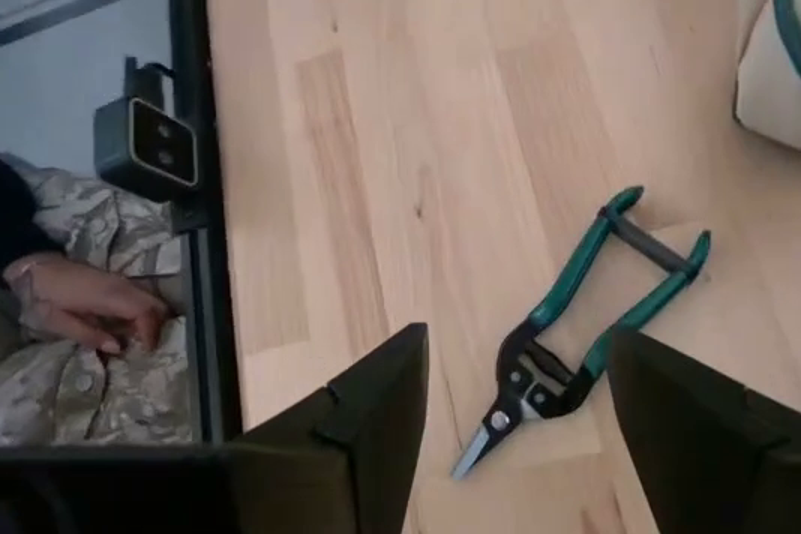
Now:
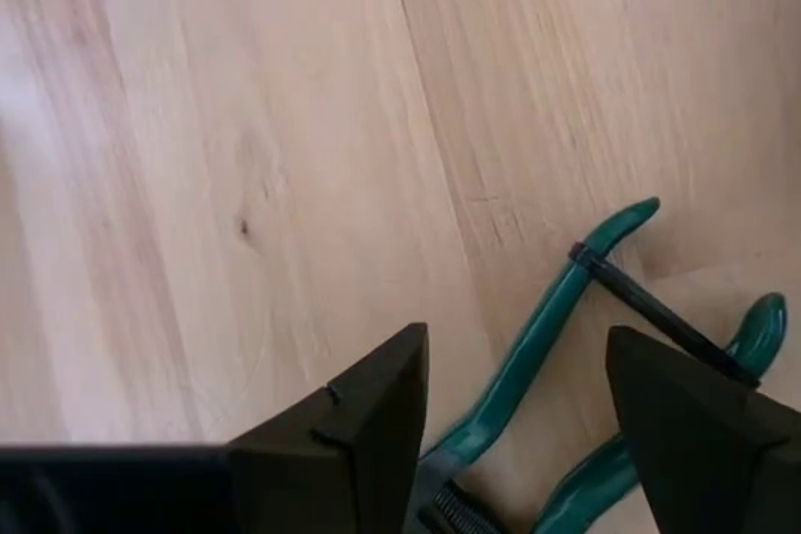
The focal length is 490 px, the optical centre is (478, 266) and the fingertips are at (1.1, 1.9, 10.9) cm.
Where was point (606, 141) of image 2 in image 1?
[616, 159]
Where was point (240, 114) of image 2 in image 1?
[419, 156]
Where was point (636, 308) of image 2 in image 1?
[634, 241]
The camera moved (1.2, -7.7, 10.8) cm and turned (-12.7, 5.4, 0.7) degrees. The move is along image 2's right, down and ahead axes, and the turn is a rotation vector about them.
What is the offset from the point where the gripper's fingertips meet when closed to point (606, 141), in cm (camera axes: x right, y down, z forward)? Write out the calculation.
In image 1: (616, 159)
Lens distortion: small
With the camera's turn undone = (616, 159) rotated by (12.7, -5.4, -0.7) degrees = (574, 40)
Shift in y = 40 − 141 = -101 px
Pixels from centre = 40 − 266 = -226 px
Depth = (focal length × move down − pixels from centre × move ahead) / shift = (490 × (-7.7) − (-226) × 10.8) / (-101) = (-3773 − (-2440.8)) / (-101) = -1332.2 / (-101) = 13.2 cm
Right of the camera = (x − centre x) × depth / focal length = (606 − 478) × 13.2 / 490 = 3.4 cm
Down from the camera = (y − centre y) × depth / focal length = (141 − 266) × 13.2 / 490 = -3.4 cm
Offset = (right, down, depth) − fingertips = (3.4, -3.4, 13.2) − (1.1, 1.9, 10.9) = (2.3, -5.3, 2.3) cm
Between the fingers? no
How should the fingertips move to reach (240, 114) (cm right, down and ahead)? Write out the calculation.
In image 1: (419, 156)
Lens distortion: small
With the camera's turn undone = (419, 156) rotated by (12.7, -5.4, -0.7) degrees = (362, 32)
Shift in x = 362 − 240 = 122 px
Pixels from centre = 362 − 478 = -116 px
Depth = (focal length × move right − pixels from centre × move ahead) / shift = (490 × 1.2 − (-116) × 10.8) / 122 = (588 − (-1252.8)) / 122 = 1840.8 / 122 = 15.1 cm
Right of the camera = (x − centre x) × depth / focal length = (240 − 478) × 15.1 / 490 = -7.3 cm
Down from the camera = (y − centre y) × depth / focal length = (114 − 266) × 15.1 / 490 = -4.7 cm
Offset = (right, down, depth) − fingertips = (-7.3, -4.7, 15.1) − (1.1, 1.9, 10.9) = (-8.4, -6.6, 4.2) cm
Between the fingers? no
